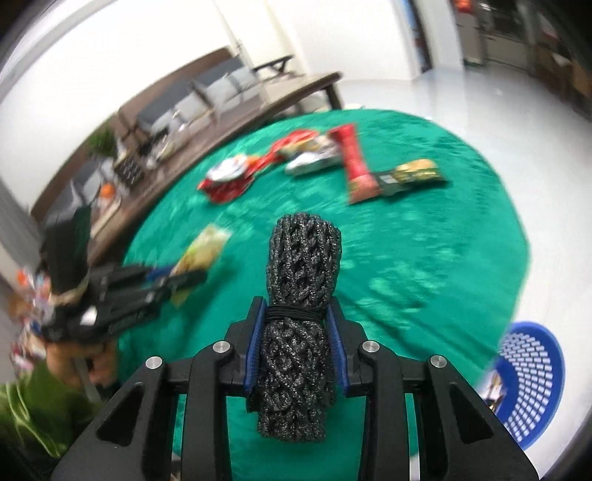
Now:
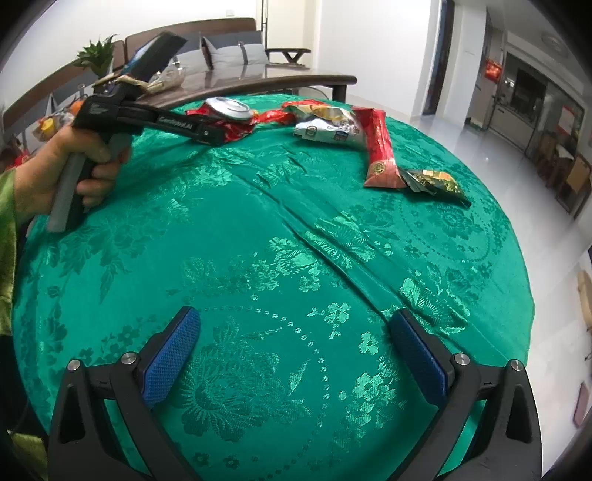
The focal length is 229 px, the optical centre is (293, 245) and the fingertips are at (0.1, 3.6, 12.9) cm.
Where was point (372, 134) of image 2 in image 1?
[346, 155]
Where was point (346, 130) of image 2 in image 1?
[329, 155]
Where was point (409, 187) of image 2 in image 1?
[383, 193]
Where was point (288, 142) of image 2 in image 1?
[288, 179]
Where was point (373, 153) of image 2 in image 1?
[350, 172]
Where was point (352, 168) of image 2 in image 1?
[340, 189]
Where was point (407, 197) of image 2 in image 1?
[387, 200]
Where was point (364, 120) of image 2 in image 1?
[338, 139]
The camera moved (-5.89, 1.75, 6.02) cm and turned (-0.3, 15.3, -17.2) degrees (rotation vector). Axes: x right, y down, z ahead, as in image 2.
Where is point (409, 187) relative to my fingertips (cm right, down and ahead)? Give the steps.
Same point in image 1: (383, 193)
Lens distortion: large, but it has little effect on this depth
With the camera's turn undone = (383, 193) rotated by (0.3, -15.3, 17.2) degrees = (329, 214)
Shift in x = 329 - 409 = -80 px
Pixels from centre = 329 - 293 = 36 px
Depth = (focal length * move right - pixels from centre * move ahead) / shift = (229 * (-5.89) - 36 * 6.02) / (-80) = (-1348.81 - 216.72) / (-80) = -1565.53 / (-80) = 19.6 cm
Right of the camera ~ 11.1 cm
Down from the camera ~ -5.6 cm
From the fingertips = (right, down, depth) - fingertips = (11.1, -5.6, 19.6) - (0.1, 3.6, 12.9) = (11.0, -9.2, 6.7) cm
Is that point where the fingertips would close? no
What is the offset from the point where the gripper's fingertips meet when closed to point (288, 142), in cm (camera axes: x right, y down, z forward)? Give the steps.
Same point in image 1: (288, 179)
Lens distortion: small
With the camera's turn undone = (288, 179) rotated by (0.3, -15.3, 17.2) degrees = (247, 168)
Shift in x = 247 - 288 = -41 px
Pixels from centre = 247 - 293 = -46 px
Depth = (focal length * move right - pixels from centre * move ahead) / shift = (229 * (-5.89) - (-46) * 6.02) / (-41) = (-1348.81 - (-276.92)) / (-41) = -1071.89 / (-41) = 26.1 cm
Right of the camera ~ -0.6 cm
Down from the camera ~ -12.6 cm
From the fingertips = (right, down, depth) - fingertips = (-0.6, -12.6, 26.1) - (0.1, 3.6, 12.9) = (-0.7, -16.2, 13.2) cm
Is that point where the fingertips would close? no
